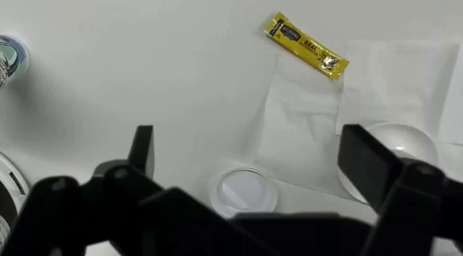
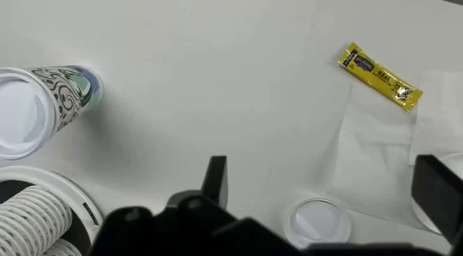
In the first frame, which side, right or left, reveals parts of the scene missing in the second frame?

Right

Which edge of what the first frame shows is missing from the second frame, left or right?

Right

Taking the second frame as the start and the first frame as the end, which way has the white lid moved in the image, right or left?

Left

